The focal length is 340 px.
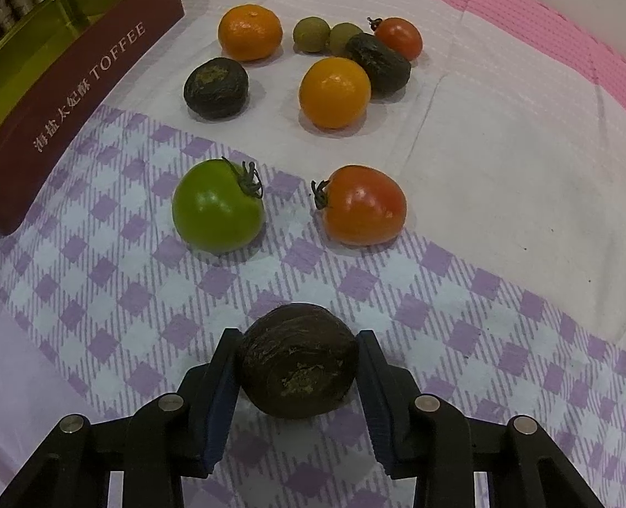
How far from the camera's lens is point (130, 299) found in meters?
0.14

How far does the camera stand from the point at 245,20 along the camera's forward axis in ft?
0.55

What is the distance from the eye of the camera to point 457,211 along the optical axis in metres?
0.15

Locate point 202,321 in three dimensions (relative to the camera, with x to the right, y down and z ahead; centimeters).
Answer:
(-4.6, 2.8, 13.4)

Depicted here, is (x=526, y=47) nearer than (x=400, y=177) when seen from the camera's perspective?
No

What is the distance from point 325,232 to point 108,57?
7.56 inches

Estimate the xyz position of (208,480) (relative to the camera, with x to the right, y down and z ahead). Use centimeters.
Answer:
(-4.1, 9.2, 11.1)

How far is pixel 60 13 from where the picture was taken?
0.22 meters

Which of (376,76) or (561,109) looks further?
(561,109)

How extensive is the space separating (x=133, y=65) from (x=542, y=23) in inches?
15.90

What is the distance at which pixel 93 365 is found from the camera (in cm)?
12.4

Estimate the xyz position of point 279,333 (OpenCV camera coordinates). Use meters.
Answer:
(-0.010, 0.025, 0.104)

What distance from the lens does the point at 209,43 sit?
204 mm

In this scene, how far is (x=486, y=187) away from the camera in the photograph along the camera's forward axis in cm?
16.0

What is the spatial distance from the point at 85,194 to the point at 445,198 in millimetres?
192

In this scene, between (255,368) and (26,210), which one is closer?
(255,368)

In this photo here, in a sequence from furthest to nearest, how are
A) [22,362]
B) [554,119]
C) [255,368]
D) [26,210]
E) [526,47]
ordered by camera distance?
[526,47]
[554,119]
[26,210]
[22,362]
[255,368]

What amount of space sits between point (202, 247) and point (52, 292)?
93 millimetres

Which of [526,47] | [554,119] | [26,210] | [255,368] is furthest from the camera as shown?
[526,47]

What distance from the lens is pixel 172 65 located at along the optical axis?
0.20 metres

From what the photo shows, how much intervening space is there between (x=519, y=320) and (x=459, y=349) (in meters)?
0.04

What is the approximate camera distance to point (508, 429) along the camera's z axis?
6.6 cm

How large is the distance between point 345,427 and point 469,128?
170 mm
